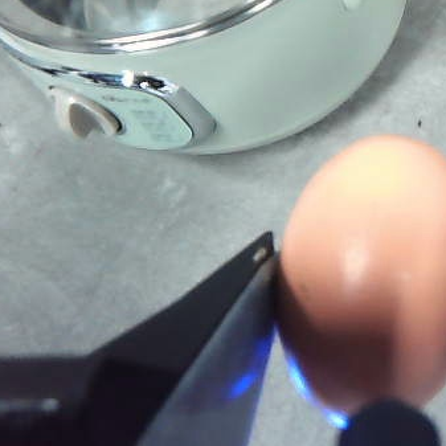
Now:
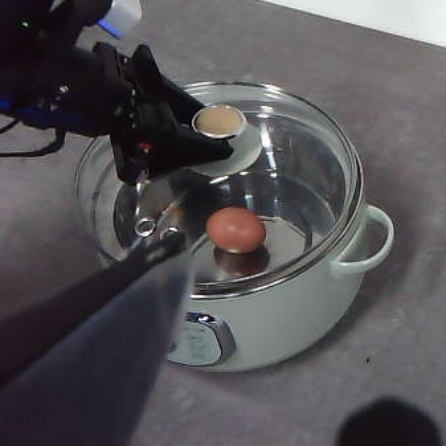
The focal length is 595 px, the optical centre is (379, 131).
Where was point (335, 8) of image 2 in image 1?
out of view
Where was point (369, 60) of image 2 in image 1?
out of view
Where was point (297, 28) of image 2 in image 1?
out of view
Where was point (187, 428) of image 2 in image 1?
[180, 226]
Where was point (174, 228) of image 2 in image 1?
out of view
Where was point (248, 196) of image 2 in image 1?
out of view
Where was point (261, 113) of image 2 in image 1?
out of view
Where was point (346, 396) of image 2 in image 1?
hidden
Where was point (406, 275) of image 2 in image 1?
out of view
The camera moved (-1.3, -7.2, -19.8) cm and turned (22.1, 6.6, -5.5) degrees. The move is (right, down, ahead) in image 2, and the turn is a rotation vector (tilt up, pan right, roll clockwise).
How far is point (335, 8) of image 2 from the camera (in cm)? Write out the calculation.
In image 1: out of view, so can't triangulate
Depth by eye: about 97.5 cm
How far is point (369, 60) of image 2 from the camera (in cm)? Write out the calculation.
In image 1: out of view, so can't triangulate
Depth by eye: about 90.5 cm
